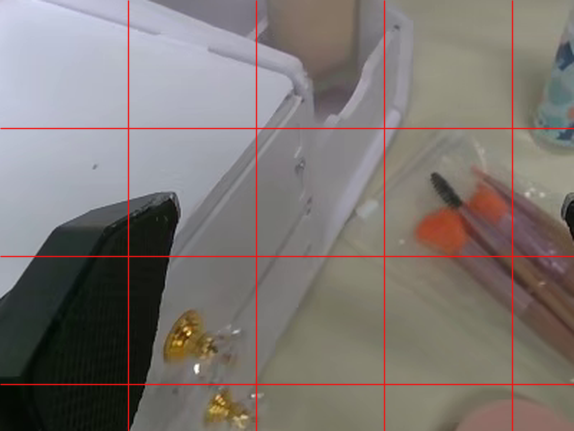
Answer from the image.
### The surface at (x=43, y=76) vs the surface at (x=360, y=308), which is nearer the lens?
The surface at (x=43, y=76)

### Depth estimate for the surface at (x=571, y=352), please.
~22.4 cm

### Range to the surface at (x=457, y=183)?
~28.6 cm

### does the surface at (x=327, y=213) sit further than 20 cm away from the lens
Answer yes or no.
Yes

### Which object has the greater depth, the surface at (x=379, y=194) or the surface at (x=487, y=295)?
The surface at (x=379, y=194)

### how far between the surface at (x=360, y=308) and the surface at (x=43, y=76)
~15.3 cm

